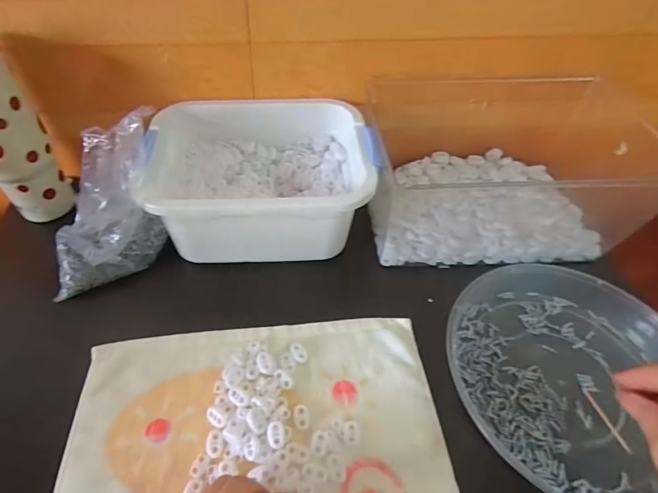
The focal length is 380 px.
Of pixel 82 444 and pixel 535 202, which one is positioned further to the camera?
pixel 535 202

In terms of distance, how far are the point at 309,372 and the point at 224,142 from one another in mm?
313

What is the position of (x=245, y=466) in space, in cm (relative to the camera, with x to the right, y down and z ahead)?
(-7.3, 18.8, 32.4)

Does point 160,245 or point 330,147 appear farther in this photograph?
point 330,147

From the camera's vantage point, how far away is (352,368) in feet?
1.287

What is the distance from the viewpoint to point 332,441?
1.127 feet

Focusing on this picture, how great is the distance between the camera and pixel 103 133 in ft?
1.261

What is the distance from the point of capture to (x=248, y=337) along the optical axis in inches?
15.89

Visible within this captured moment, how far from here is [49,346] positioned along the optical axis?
512 millimetres

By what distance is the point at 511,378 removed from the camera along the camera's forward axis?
404 mm

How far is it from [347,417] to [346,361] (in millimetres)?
55

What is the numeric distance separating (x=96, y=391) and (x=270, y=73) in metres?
0.404

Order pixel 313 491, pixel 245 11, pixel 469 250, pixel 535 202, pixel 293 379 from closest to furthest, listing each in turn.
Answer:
pixel 313 491 → pixel 293 379 → pixel 245 11 → pixel 469 250 → pixel 535 202

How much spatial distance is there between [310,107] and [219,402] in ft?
1.203

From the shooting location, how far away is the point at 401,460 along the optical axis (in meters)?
0.343

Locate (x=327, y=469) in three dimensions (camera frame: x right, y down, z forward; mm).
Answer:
(-3, 191, 331)

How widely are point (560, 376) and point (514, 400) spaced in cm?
6.3

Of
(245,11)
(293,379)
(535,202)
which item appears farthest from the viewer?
(535,202)

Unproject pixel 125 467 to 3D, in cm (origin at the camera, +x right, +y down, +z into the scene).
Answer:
(-17.5, 19.0, 31.4)

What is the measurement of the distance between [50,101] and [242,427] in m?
0.479

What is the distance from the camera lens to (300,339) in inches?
16.11

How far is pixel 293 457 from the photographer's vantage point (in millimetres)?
327

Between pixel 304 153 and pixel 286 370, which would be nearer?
pixel 286 370
